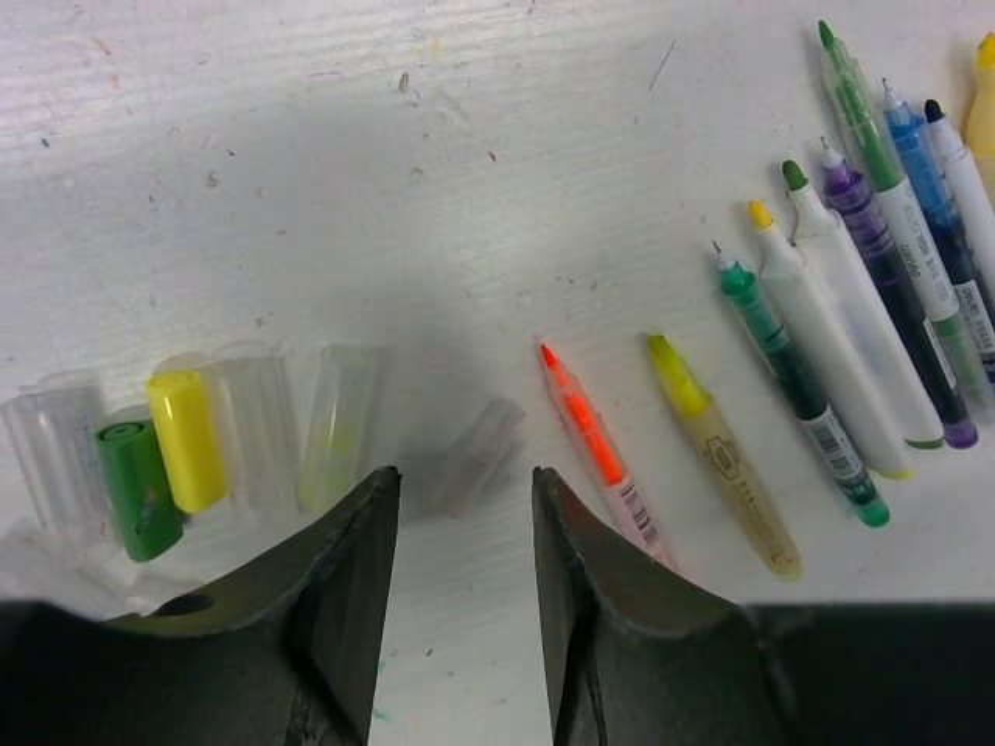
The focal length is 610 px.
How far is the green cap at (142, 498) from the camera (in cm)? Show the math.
Physical span ≈ 3.2 cm
Edge pixels: (116, 422), (161, 553)
Span in pixels = √((161 - 116)² + (553 - 422)²) = 139 px
Distance from the camera = focal length × physical span / span in pixels = 610 × 3.2 / 139 = 14.0 cm
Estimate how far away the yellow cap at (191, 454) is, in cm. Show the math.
Physical span ≈ 3.2 cm
Edge pixels: (171, 372), (205, 508)
Span in pixels = √((205 - 171)² + (508 - 372)²) = 140 px
Distance from the camera = focal length × physical span / span in pixels = 610 × 3.2 / 140 = 13.9 cm
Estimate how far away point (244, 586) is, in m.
0.079
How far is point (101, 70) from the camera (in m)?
0.112
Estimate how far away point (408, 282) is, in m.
0.140
